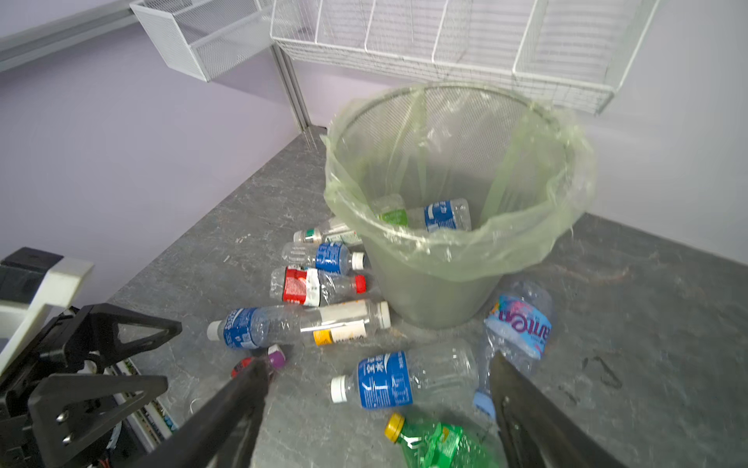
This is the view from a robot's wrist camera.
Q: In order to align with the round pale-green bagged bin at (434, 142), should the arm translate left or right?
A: right
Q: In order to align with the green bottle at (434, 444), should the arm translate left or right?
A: right
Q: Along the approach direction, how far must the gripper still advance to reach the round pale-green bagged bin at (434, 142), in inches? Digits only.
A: 14.6
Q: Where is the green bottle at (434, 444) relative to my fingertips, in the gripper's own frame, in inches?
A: right 2.9, down 11.7, forward 4.7
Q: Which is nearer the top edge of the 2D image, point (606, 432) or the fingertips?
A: the fingertips
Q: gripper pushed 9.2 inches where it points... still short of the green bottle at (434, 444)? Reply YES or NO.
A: NO
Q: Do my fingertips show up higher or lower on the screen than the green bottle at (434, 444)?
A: higher
